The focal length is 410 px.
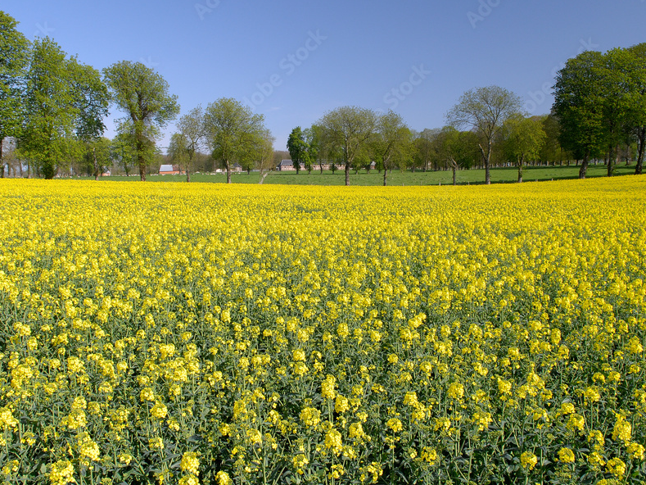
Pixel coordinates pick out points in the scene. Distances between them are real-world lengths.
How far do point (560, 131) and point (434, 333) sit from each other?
60.9 m

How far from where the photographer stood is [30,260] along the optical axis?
9.05 meters

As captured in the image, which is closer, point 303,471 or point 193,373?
point 303,471

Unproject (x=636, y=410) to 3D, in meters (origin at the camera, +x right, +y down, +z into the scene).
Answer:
(2.93, 1.58, 3.85)

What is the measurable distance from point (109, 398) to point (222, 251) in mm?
6474

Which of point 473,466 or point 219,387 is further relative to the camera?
point 219,387

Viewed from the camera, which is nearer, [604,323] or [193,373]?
[193,373]

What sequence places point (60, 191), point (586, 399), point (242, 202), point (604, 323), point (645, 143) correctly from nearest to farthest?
point (586, 399)
point (604, 323)
point (242, 202)
point (60, 191)
point (645, 143)

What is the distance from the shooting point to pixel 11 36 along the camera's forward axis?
4545cm

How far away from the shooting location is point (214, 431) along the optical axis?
3.66m

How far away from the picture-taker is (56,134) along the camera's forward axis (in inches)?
1949

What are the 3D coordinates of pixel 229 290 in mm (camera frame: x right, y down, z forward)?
(-1653, 849, 7331)

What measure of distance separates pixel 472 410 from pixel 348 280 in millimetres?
3888

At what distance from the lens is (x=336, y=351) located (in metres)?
5.06

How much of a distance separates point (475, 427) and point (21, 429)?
3.89m

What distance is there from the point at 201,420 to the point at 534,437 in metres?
3.03

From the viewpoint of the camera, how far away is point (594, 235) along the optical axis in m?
12.7

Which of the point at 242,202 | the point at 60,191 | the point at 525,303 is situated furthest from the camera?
the point at 60,191

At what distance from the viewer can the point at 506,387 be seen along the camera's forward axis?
12.7ft

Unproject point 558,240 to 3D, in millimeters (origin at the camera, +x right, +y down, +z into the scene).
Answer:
(6911, -58, 12070)

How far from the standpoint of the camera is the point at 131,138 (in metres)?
56.4

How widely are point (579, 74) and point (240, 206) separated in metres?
51.4

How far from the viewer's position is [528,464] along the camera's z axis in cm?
299
